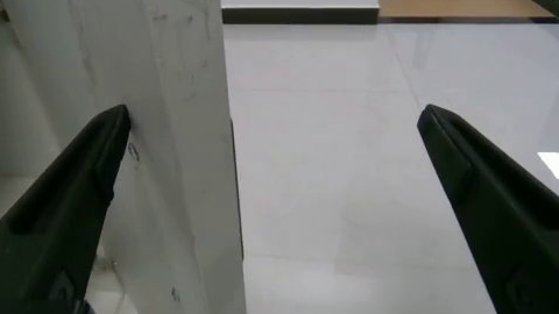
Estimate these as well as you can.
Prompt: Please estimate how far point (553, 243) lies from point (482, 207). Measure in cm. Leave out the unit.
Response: 1.9

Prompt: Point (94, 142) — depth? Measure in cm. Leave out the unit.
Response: 10.6

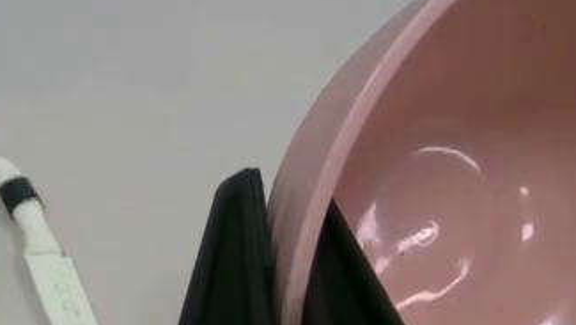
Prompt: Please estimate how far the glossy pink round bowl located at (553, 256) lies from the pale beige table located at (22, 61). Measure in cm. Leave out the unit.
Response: 51.5

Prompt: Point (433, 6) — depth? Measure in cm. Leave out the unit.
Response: 10.0

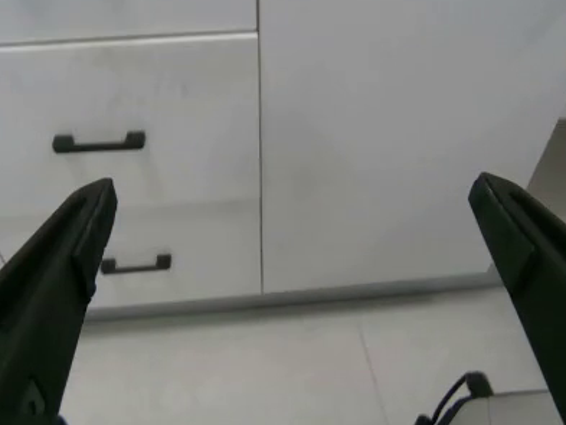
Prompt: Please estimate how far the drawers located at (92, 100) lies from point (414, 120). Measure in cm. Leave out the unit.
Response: 38.0

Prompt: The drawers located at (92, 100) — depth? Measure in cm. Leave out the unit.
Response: 50.9

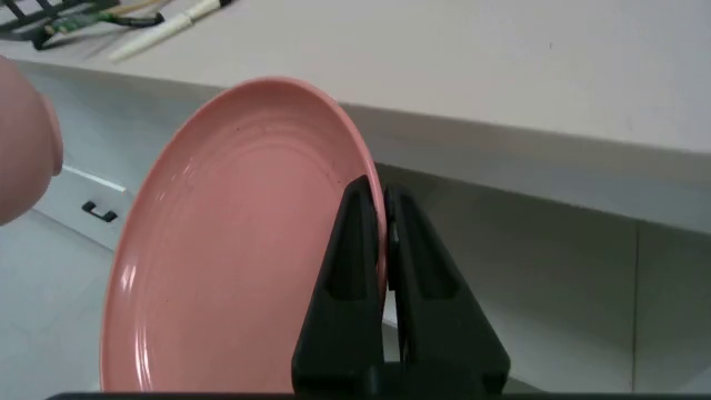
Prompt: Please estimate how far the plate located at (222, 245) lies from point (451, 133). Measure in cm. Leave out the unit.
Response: 12.6

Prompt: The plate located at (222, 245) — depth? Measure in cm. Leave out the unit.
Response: 16.6

